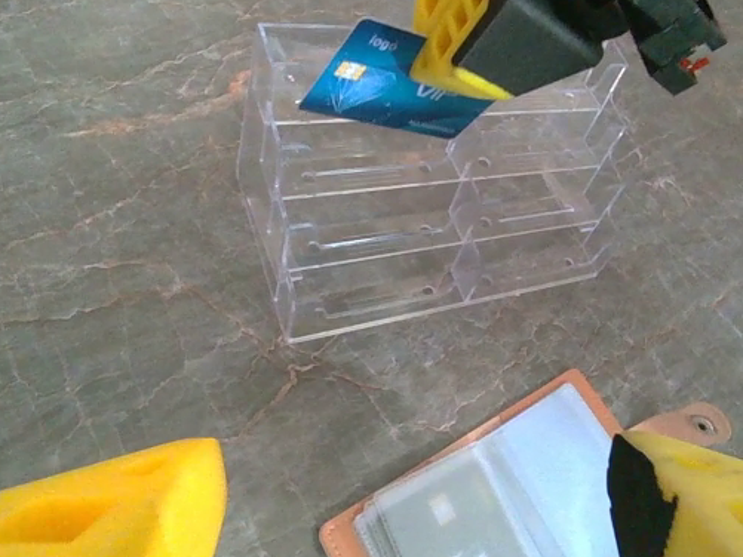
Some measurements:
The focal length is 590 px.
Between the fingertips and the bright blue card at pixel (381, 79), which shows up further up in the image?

the bright blue card at pixel (381, 79)

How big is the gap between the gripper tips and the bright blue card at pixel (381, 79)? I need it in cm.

17.3

